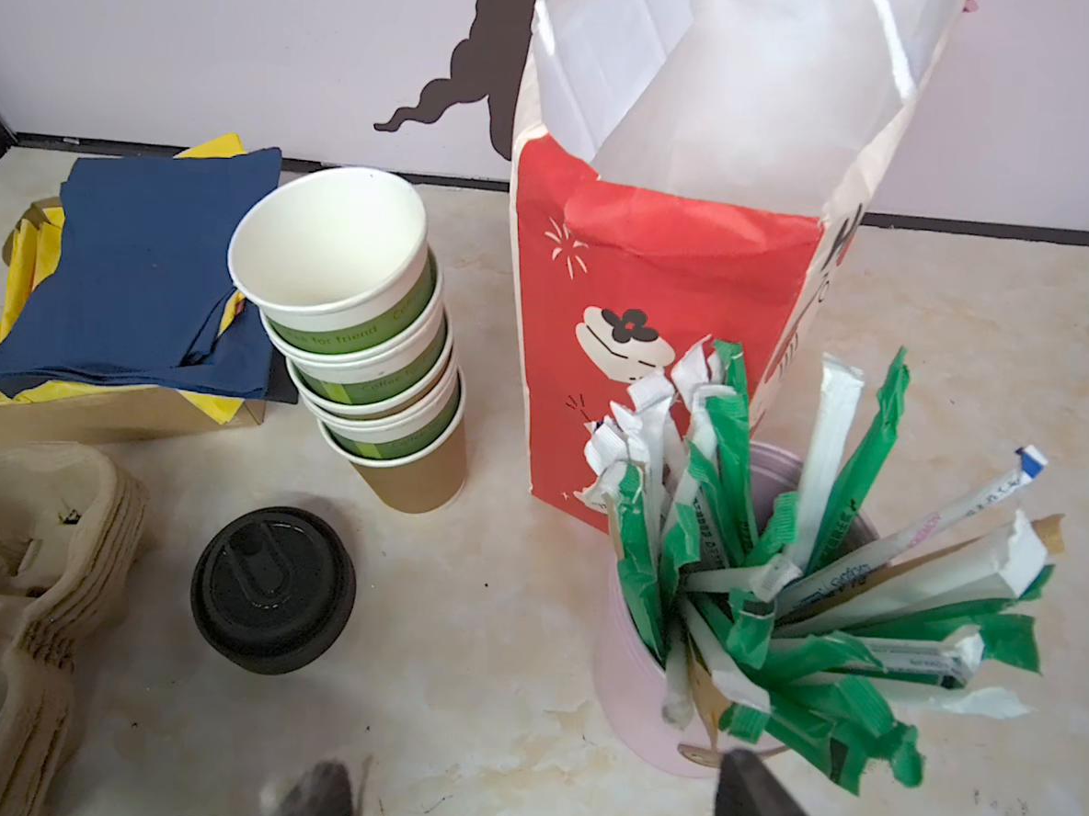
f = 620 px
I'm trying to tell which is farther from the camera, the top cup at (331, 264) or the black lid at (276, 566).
the black lid
